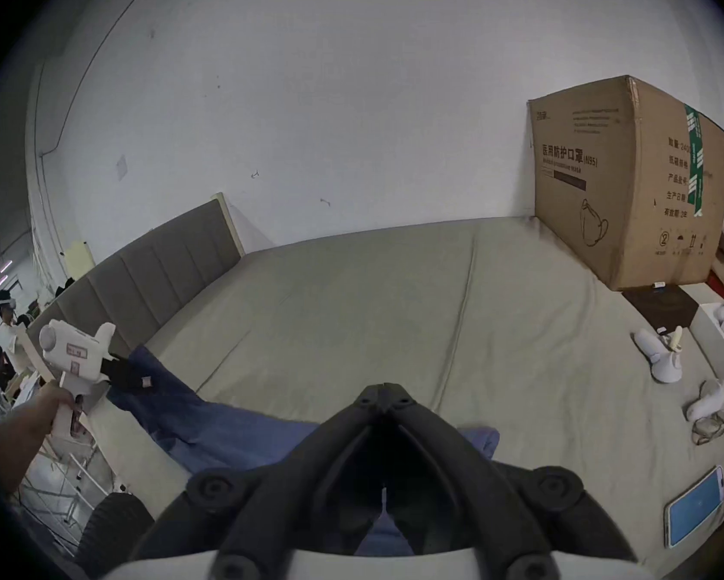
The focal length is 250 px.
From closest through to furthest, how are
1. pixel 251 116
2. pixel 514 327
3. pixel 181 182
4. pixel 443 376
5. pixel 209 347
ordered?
pixel 443 376 → pixel 514 327 → pixel 209 347 → pixel 251 116 → pixel 181 182

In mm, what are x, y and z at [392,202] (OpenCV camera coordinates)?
(127, -374, 996)

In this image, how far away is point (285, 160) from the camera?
99.1 centimetres

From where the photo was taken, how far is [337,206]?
106.2 cm

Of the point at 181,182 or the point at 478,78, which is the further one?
the point at 181,182

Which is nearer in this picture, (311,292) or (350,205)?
(311,292)

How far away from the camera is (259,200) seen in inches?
44.27

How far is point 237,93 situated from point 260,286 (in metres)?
0.959

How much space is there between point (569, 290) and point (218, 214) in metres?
1.480

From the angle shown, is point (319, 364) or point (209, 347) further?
point (209, 347)

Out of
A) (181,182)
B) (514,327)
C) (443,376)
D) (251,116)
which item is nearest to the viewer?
(443,376)

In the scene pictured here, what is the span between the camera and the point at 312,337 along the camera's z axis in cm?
51.8

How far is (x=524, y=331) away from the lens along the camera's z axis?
376 mm

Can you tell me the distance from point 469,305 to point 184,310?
1038mm

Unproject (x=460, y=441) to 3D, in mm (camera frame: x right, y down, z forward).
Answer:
(30, 48, 64)

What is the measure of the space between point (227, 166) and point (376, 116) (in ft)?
2.614

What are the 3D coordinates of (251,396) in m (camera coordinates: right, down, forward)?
(-0.211, 0.199, 0.406)

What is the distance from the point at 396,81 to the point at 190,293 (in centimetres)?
123.4

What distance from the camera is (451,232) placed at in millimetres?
845

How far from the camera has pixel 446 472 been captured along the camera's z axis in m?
0.053

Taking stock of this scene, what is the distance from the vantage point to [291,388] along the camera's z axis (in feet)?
1.333

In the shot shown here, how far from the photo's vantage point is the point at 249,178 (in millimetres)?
1070

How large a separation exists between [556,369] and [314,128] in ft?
3.713
